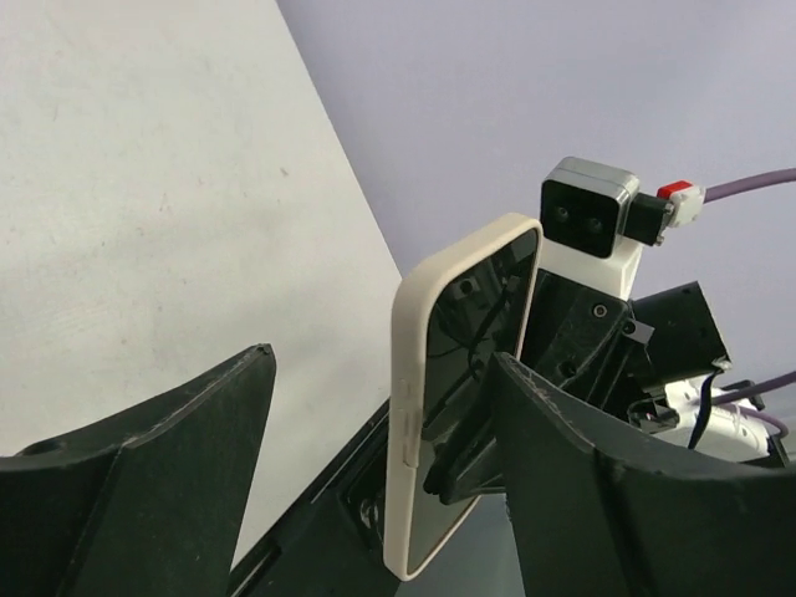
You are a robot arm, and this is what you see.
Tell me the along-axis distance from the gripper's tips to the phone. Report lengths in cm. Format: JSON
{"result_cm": 1.3}
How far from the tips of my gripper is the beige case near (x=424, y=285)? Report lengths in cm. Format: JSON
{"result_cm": 3.2}
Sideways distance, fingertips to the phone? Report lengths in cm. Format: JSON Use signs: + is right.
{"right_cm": 2.5}
